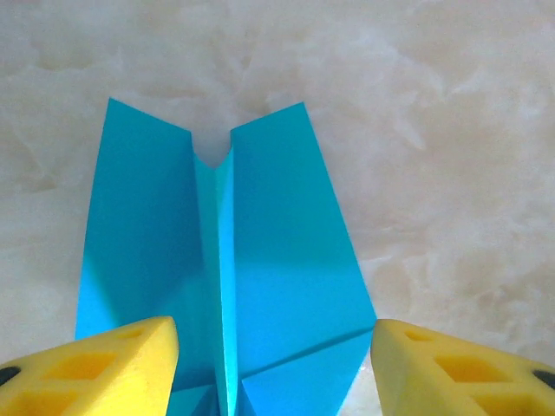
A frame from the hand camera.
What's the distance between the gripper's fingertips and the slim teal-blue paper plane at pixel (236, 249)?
5.0 cm
